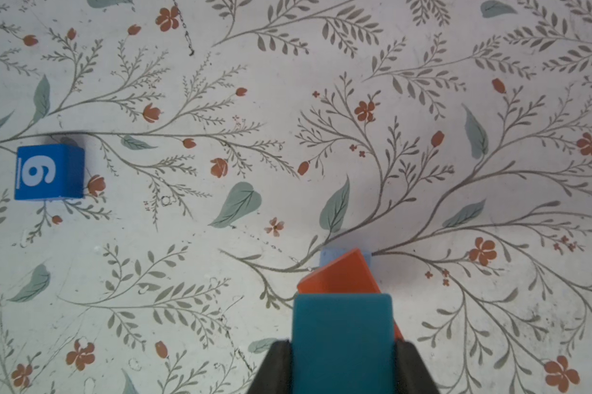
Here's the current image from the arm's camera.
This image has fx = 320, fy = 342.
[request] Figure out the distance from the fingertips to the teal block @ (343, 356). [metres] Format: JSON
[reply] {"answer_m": 0.009}
